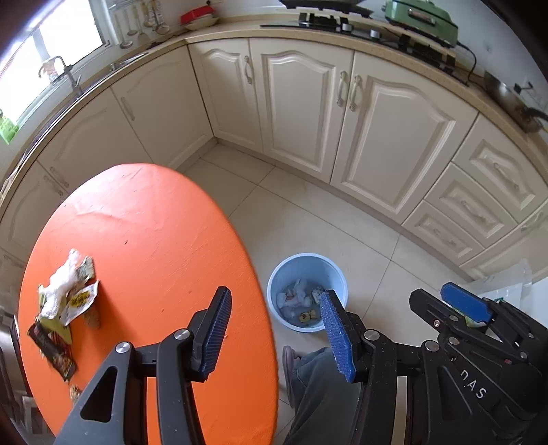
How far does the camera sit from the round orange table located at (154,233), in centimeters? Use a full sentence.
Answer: The round orange table located at (154,233) is at a depth of 22.1 centimeters.
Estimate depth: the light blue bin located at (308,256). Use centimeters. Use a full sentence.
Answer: In camera coordinates, the light blue bin located at (308,256) has a depth of 66.6 centimeters.
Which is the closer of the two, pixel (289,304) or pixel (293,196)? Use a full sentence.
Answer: Between pixel (289,304) and pixel (293,196), the one closer to the camera is pixel (289,304).
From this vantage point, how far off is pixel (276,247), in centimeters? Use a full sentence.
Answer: From the viewpoint of this photo, pixel (276,247) is 96.3 centimeters away.
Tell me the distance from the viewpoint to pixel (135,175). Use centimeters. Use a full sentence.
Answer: Looking through the camera, pixel (135,175) is about 26.9 centimeters away.
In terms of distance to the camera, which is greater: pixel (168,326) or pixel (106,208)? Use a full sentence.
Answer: Comparing how far pixel (168,326) and pixel (106,208) are from the camera, the farther is pixel (106,208).
